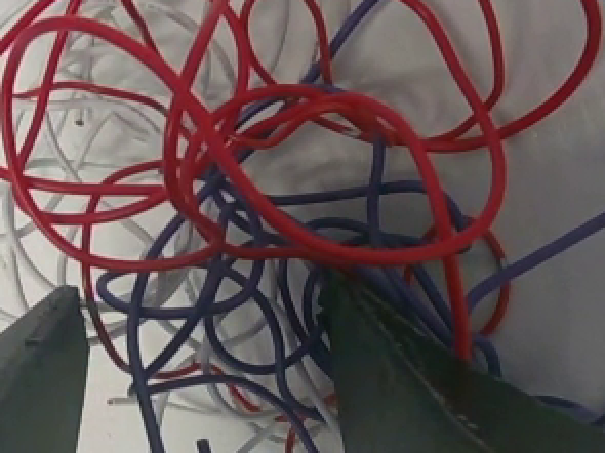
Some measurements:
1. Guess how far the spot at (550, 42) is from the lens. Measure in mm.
Approx. 126 millimetres.
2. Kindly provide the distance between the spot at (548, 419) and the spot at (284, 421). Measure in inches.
Approx. 3 inches.
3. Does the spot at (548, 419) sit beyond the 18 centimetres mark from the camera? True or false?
False.
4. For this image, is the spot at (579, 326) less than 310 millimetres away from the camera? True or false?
True.
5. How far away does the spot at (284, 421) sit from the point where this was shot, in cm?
Approx. 17 centimetres.
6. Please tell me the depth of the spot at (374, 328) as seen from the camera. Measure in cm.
Approx. 12 centimetres.
